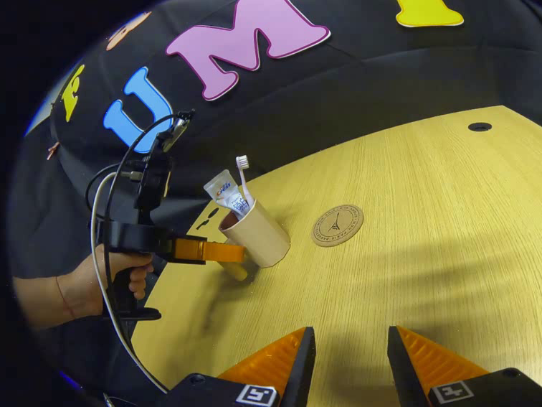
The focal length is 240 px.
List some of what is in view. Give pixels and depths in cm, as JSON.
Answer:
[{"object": "desktop", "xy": [488, 253], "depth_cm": 14.6}]

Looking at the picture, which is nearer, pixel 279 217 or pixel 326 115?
pixel 279 217

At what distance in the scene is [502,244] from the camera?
0.139 m

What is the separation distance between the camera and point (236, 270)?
0.356m

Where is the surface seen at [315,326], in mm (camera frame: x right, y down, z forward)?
(42, 157, 223)

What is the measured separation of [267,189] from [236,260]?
36.7cm

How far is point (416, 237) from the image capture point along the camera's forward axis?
0.750 ft

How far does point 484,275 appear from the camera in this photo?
0.133 m

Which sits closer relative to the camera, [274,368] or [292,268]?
[274,368]

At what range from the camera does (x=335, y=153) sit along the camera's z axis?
22.94 inches

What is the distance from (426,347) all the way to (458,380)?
0.121 ft

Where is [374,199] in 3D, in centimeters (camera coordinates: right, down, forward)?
(16.3, -0.9, 33.9)

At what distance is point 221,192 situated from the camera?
0.333m

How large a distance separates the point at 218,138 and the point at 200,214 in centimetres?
40.5

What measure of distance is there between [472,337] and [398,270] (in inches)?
4.68

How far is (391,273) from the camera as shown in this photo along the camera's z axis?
21.4 centimetres

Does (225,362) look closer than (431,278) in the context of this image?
No

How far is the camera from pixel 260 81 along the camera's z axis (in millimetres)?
506
